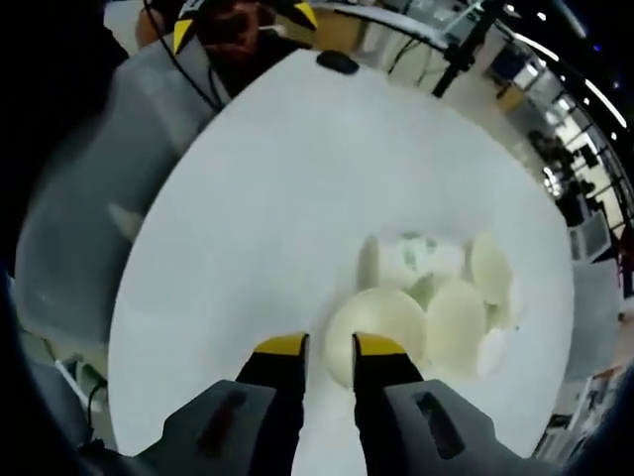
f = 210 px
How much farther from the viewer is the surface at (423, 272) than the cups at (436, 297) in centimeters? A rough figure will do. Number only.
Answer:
4
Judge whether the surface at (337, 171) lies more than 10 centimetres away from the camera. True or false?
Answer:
true
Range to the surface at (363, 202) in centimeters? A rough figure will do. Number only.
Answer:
25
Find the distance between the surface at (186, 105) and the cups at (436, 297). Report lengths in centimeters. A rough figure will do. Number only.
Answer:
38
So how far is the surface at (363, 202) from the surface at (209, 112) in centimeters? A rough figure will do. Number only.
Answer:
28
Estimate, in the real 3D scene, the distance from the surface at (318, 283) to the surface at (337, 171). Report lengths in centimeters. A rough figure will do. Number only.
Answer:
14
